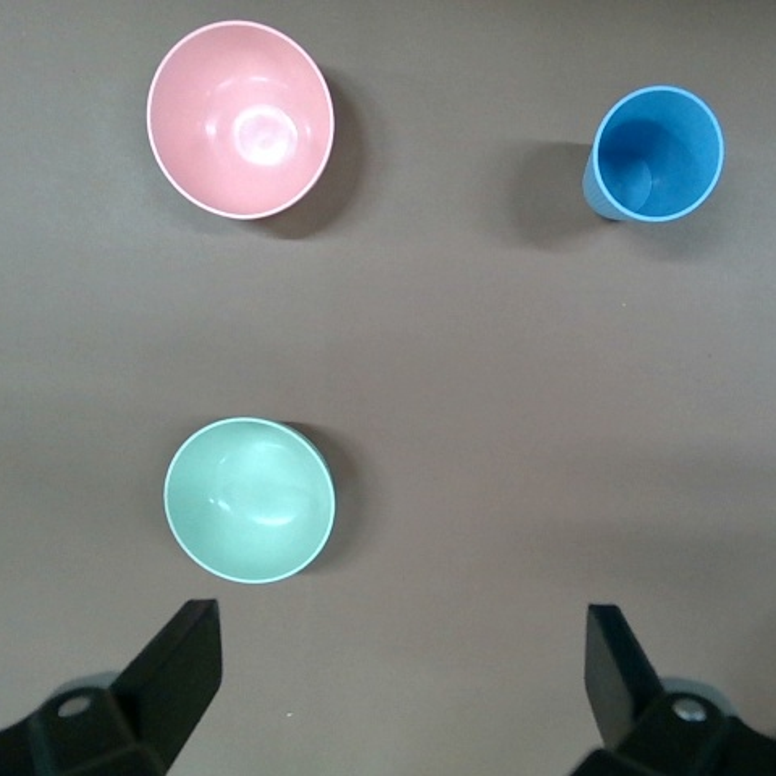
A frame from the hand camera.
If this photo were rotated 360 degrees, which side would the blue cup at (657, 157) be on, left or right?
right
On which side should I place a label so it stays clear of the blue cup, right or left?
left
